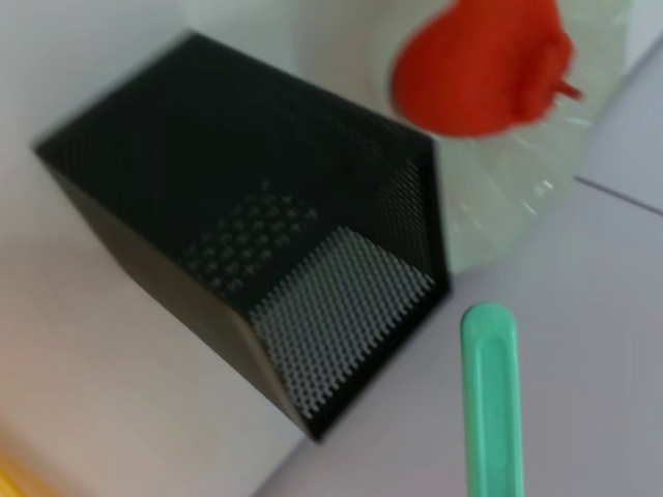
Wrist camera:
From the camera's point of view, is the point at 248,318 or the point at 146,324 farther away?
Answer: point at 146,324
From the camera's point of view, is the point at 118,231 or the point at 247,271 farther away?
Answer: point at 118,231
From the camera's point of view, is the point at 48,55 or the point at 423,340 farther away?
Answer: point at 423,340
